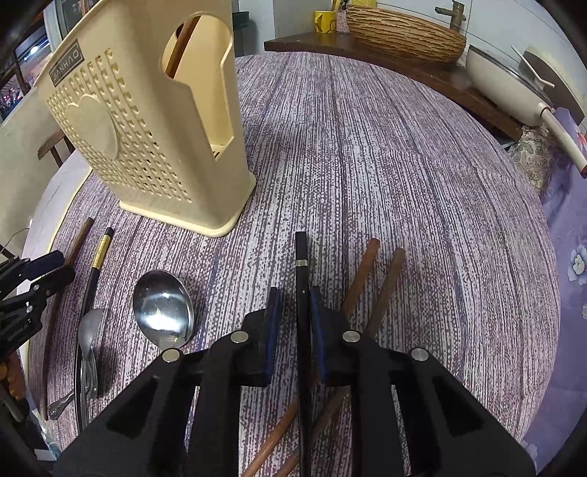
**Question:** what depth is point (270, 180) at
Give it in cm. Reply in plain English.
**Answer:** Relative to the camera, point (270, 180) sits at a depth of 17.6 cm.

**Question:** what depth is point (274, 381) at
Give it in cm. Reply in plain English.
**Answer:** Relative to the camera, point (274, 381) sits at a depth of 10.5 cm.

**Question:** what depth is point (400, 197) at
Give it in cm. Reply in plain English.
**Answer:** Relative to the camera, point (400, 197) sits at a depth of 16.5 cm.

**Question:** what depth is point (299, 203) at
Give it in cm. Reply in plain English.
**Answer:** Relative to the camera, point (299, 203) sits at a depth of 16.3 cm.

**Question:** what depth is point (465, 283) at
Give it in cm. Reply in plain English.
**Answer:** Relative to the camera, point (465, 283) sits at a depth of 12.6 cm.

**Question:** what depth is point (242, 68) at
Give it in cm. Reply in plain English.
**Answer:** Relative to the camera, point (242, 68) sits at a depth of 33.5 cm.

